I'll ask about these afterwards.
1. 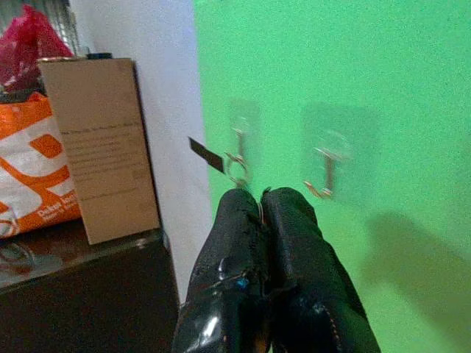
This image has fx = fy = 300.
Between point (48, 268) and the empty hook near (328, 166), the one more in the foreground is the empty hook near (328, 166).
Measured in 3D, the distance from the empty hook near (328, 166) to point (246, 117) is ten centimetres.
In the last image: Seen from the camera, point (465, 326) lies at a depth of twelve centimetres.
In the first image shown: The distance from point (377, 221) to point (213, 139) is twenty centimetres.
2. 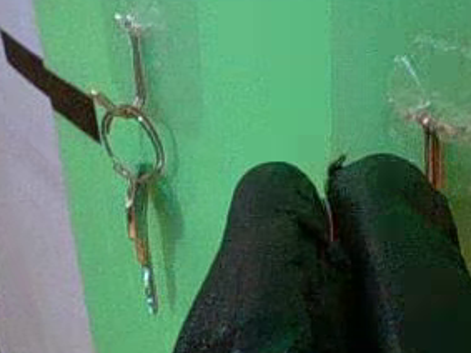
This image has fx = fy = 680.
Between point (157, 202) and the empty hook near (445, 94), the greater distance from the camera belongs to point (157, 202).
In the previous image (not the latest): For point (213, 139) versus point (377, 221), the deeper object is point (213, 139).
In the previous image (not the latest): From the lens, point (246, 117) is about twenty-four centimetres away.
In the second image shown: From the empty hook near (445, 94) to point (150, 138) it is eleven centimetres.
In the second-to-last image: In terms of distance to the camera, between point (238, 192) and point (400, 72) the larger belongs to point (400, 72).
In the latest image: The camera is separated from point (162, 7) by seventeen centimetres.
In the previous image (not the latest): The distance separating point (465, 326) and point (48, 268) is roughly seventy centimetres.
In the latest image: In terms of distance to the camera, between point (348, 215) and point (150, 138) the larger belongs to point (150, 138).
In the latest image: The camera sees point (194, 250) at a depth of twenty centimetres.
